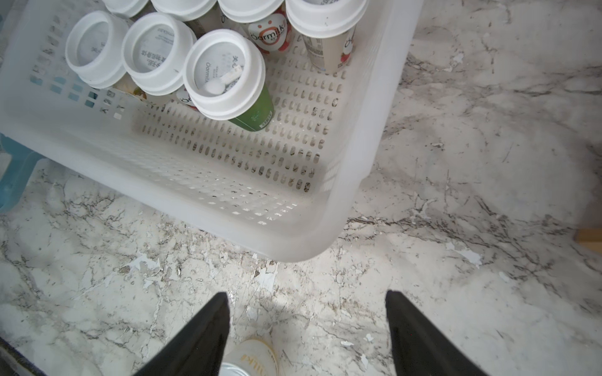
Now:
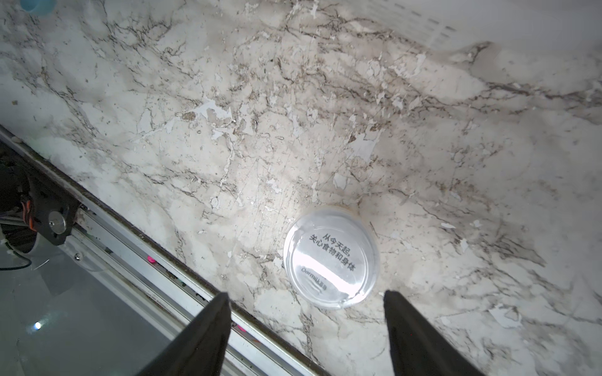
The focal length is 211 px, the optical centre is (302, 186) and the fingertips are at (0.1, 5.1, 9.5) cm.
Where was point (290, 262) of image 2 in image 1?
out of view
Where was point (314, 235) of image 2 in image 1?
out of view
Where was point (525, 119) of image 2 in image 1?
[377, 242]
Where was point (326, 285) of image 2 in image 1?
out of view
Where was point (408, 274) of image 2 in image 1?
out of view
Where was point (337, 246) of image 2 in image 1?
out of view
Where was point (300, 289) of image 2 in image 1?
out of view
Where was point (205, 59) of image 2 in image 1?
[139, 222]
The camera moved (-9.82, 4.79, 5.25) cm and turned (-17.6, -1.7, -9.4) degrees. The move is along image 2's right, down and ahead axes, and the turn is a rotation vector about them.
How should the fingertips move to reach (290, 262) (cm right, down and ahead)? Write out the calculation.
Same point in image 1: out of view, so can't triangulate
Depth by eye: about 16.3 cm
Right of the camera: about -1.0 cm
Down from the camera: about 5.5 cm
Offset = (right, down, depth) - fingertips = (-1.0, 5.5, 16.3) - (0.1, 5.1, 9.5) = (-1.1, 0.4, 6.8) cm
Between the fingers? no
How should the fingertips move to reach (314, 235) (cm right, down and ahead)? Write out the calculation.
Same point in image 1: out of view, so can't triangulate
Depth by eye: about 15.6 cm
Right of the camera: about 0.9 cm
Down from the camera: about 3.4 cm
Offset = (right, down, depth) - fingertips = (0.9, 3.4, 15.6) - (0.1, 5.1, 9.5) = (0.8, -1.7, 6.1) cm
Between the fingers? no
